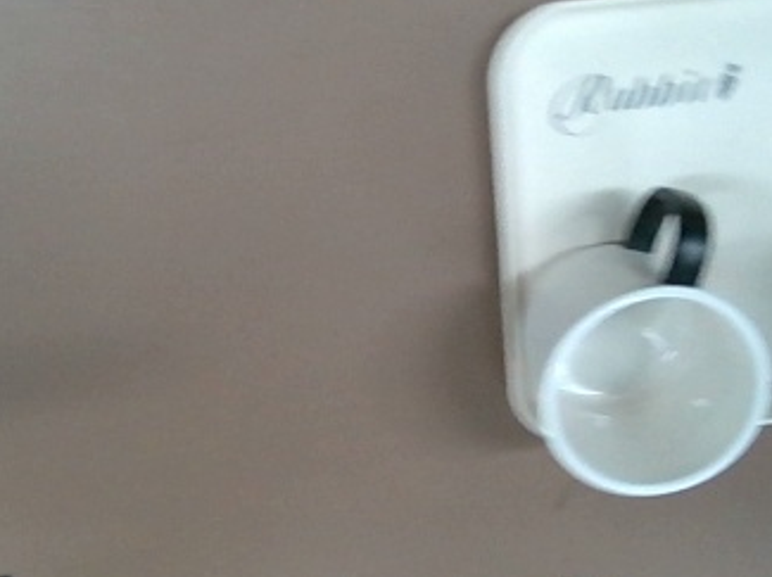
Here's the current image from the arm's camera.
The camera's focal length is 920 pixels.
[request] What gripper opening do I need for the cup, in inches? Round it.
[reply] 3in.
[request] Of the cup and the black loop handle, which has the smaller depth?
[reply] The black loop handle.
